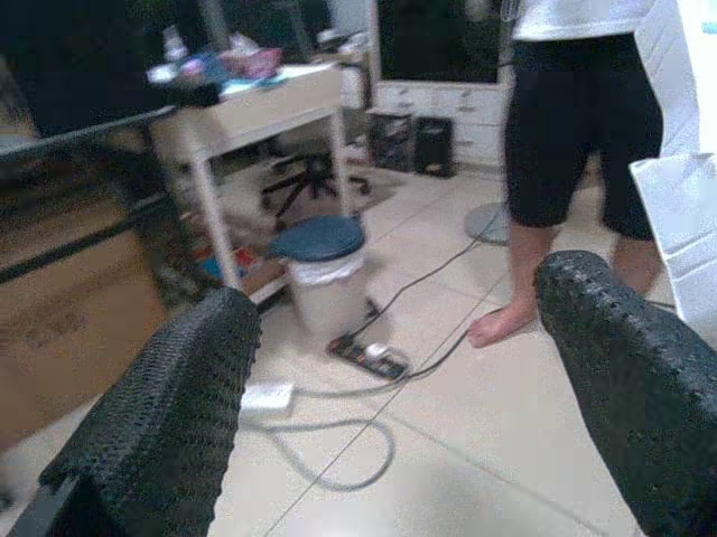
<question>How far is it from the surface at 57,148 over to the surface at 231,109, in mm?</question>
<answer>428 millimetres</answer>
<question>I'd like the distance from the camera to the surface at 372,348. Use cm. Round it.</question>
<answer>126 centimetres</answer>
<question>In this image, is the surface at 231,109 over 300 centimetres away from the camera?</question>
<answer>no</answer>
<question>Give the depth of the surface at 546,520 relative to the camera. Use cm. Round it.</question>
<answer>88 centimetres</answer>
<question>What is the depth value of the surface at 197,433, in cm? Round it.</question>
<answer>7 centimetres</answer>
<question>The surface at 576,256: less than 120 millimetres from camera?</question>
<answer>yes</answer>
